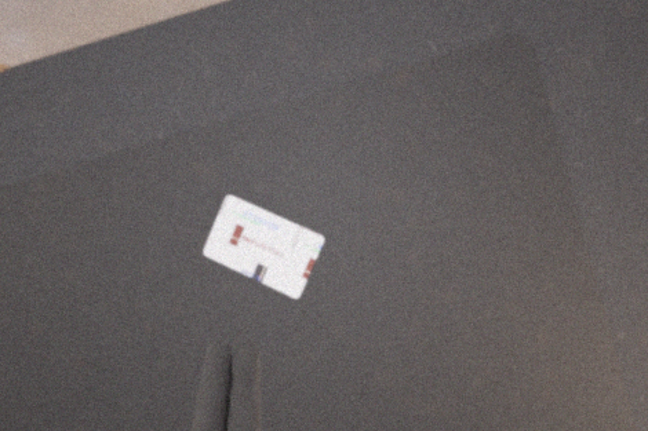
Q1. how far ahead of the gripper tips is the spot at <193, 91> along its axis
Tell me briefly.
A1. To be level with the spot at <193, 91>, the gripper must still advance 0.24 m.

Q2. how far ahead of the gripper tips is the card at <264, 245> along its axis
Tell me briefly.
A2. To be level with the card at <264, 245>, the gripper must still advance 0.20 m.

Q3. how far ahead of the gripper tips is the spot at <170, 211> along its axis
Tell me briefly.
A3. To be level with the spot at <170, 211>, the gripper must still advance 0.22 m.

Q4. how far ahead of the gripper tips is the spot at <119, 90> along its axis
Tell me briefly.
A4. To be level with the spot at <119, 90>, the gripper must still advance 0.26 m.

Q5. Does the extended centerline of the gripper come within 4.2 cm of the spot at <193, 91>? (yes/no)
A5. no

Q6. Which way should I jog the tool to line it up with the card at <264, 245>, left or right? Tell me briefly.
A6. Aligning the TCP with the card at <264, 245> requires a shift to the right.

